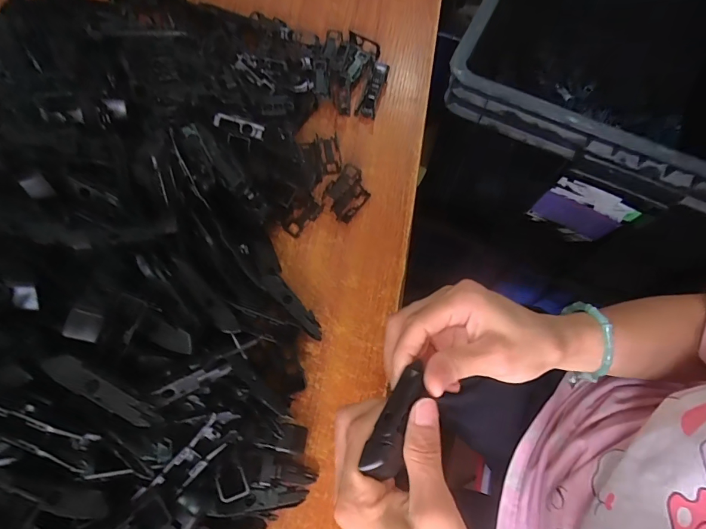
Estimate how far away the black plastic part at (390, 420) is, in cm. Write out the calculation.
Edge pixels: (417, 359), (376, 480)
Real span ≈ 7.0 cm
Span in the image = √((417 - 376)² + (480 - 359)²) = 128 px
Focal length ≈ 400 px
Distance from the camera = focal length · real span / span in the image = 400 · 7.0 / 128 = 21.9 cm
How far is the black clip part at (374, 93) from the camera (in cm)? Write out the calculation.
Edge pixels: (383, 63), (364, 117)
Real span ≈ 5.7 cm
Span in the image = √((383 - 364)² + (117 - 63)²) = 57 px
Distance from the camera = focal length · real span / span in the image = 400 · 5.7 / 57 = 40.0 cm
